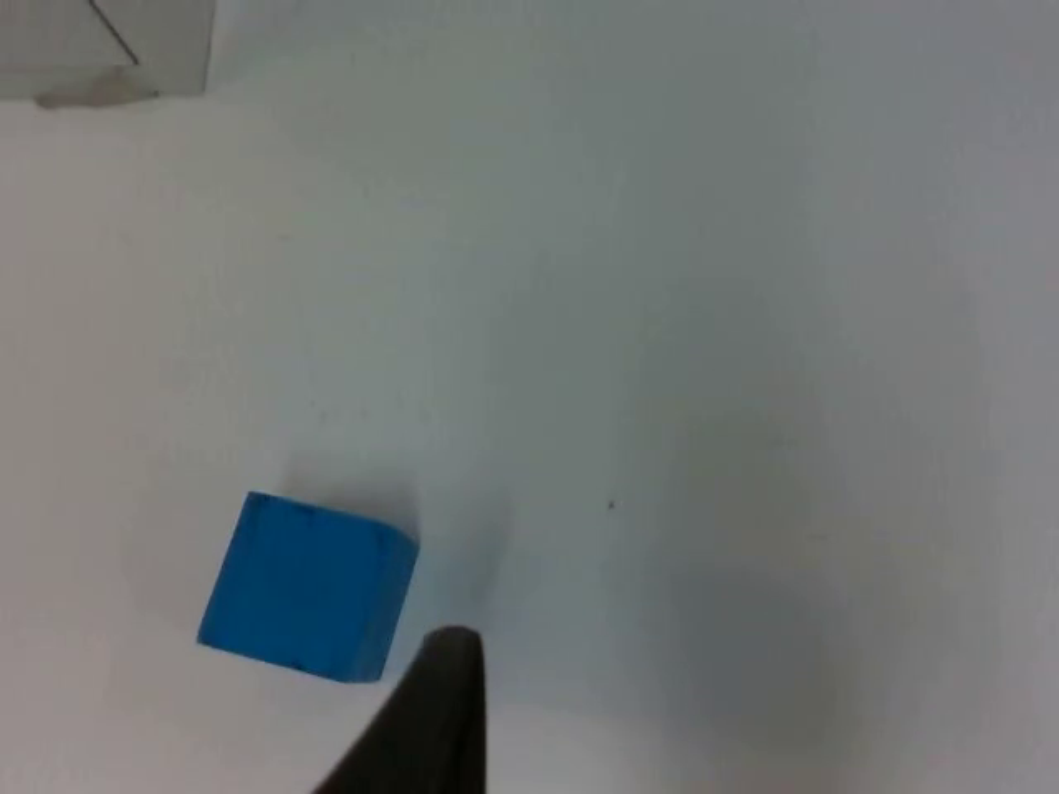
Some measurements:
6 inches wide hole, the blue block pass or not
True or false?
true
